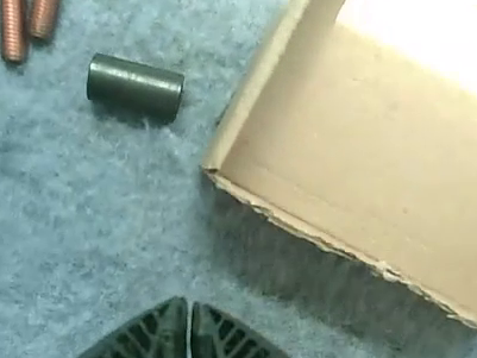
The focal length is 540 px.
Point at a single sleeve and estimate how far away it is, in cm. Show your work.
Position in the image: (136, 88)
Edge pixels: (87, 79), (179, 102)
Size in the image = sqrt((179 - 87)**2 + (102 - 79)**2) = 95 px
Real size ~ 3.4 cm
Distance from the camera = focal length * real size / size in the image = 540 * 3.4 / 95 = 19.3 cm
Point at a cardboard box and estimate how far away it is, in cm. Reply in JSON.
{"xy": [402, 167], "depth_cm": 22.4}
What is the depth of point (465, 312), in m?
0.18
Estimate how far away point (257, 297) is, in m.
0.22
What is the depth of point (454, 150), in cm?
22.6
